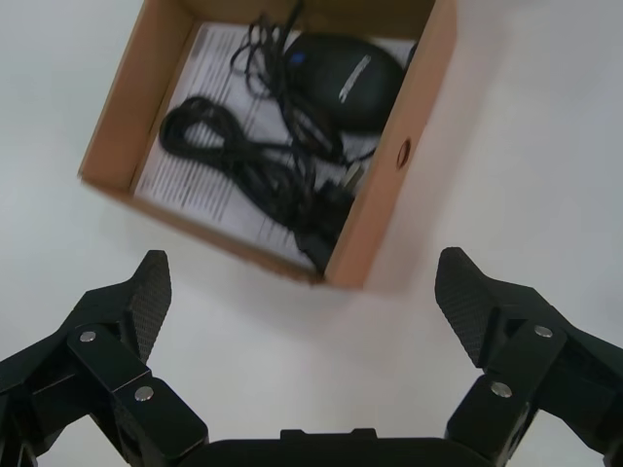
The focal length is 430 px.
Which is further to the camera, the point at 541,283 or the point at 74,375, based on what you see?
the point at 541,283

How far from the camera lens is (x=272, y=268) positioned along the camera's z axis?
0.873 feet

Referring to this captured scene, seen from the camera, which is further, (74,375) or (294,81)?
(294,81)

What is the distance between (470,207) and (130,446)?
23.3cm

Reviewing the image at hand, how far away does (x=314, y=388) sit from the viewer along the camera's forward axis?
282mm

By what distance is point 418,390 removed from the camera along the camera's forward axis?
25.8 centimetres

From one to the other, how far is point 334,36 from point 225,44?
0.120 meters

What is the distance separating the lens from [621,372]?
9.2 centimetres

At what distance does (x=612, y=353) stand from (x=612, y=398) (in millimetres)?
10

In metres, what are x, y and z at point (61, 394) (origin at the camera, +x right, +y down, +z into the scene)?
(-0.056, 0.036, 0.090)

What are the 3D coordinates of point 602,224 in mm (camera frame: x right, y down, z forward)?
(154, -5, 237)

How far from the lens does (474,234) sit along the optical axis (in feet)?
0.852

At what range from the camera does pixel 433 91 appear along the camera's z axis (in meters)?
0.274

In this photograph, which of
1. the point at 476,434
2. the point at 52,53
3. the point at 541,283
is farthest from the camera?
the point at 52,53

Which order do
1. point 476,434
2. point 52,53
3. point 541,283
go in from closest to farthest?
point 476,434, point 541,283, point 52,53

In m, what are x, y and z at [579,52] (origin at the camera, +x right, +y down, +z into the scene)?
(0.153, -0.104, 0.255)

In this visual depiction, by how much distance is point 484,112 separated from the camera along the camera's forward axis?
0.882 feet

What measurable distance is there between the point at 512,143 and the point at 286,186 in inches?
5.40

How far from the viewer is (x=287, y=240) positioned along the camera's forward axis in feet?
0.996

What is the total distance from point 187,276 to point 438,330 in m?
0.193

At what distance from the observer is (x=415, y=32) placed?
0.287 m

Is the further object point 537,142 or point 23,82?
point 23,82

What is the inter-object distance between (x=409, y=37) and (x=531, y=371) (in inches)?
10.29
